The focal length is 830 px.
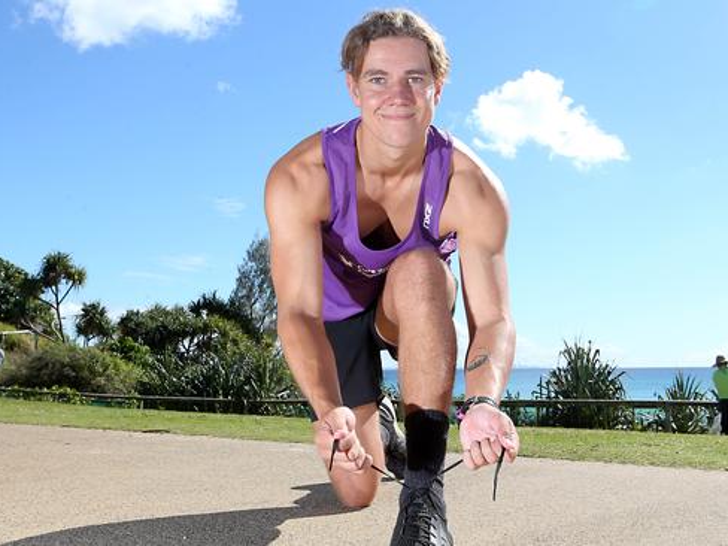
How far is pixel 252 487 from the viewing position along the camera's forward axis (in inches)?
180

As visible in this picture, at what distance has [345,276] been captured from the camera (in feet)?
12.4

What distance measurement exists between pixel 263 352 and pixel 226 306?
34733 millimetres

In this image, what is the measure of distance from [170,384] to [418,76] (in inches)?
617

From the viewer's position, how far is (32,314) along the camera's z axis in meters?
62.0

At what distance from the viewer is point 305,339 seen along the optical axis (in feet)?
9.41

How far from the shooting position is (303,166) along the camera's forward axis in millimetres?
3148

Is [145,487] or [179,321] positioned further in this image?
[179,321]

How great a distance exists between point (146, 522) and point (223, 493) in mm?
908

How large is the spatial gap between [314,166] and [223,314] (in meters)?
48.8

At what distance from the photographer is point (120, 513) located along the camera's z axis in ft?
12.0

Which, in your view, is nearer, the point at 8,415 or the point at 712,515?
the point at 712,515

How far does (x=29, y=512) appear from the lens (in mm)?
3675

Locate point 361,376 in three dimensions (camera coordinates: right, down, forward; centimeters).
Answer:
(-1, 51, 409)

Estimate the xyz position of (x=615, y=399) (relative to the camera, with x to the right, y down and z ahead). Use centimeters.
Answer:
(430, 215, 1396)

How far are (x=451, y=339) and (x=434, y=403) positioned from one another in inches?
9.1

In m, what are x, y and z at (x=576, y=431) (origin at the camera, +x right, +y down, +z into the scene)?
(2.56, 1.91, 9.85)

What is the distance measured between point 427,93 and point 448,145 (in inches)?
11.9

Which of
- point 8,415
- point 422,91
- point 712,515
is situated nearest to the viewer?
point 422,91

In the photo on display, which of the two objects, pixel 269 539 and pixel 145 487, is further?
pixel 145 487

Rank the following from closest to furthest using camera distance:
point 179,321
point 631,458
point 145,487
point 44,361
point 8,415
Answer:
point 145,487, point 631,458, point 8,415, point 44,361, point 179,321

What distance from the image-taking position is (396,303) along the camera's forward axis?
9.71 feet

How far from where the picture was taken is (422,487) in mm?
2677
